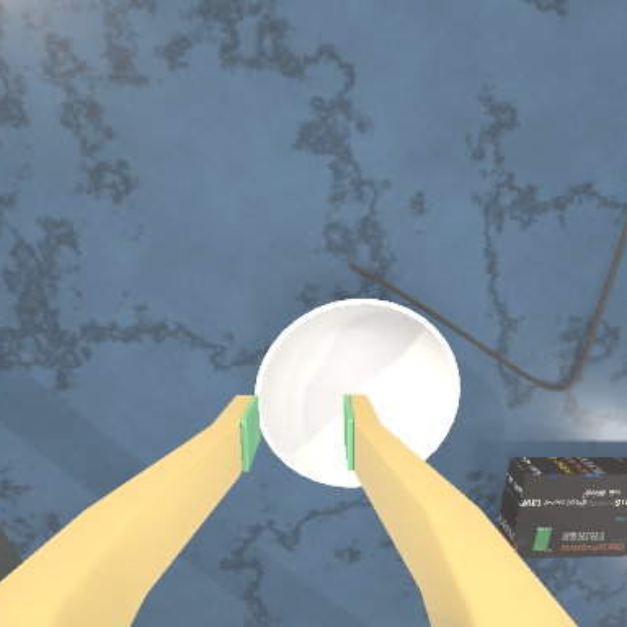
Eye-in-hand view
Say the depth of the bowl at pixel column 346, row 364. In inches, please. Answer in JSON. -> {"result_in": 9.1}
How much do the fingers need to go left or right to get in line with the bowl in inches? Answer in JSON. Use signs: + is right. -> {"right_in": 1.0}
How far is the box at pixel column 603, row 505 beyond where the jaws currently end, along the gripper axis in inches? Answer in JSON. -> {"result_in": 3.8}
I need to line up with the box. How far sideways in inches? Answer in JSON. Count right as positive. -> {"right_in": 9.1}
What is the separation between the fingertips and pixel column 64, row 168 in inches? Answer in JSON. -> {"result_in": 8.2}
tool tip to pixel column 7, row 51, distance please
In inches, please. Answer in JSON. -> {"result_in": 10.2}
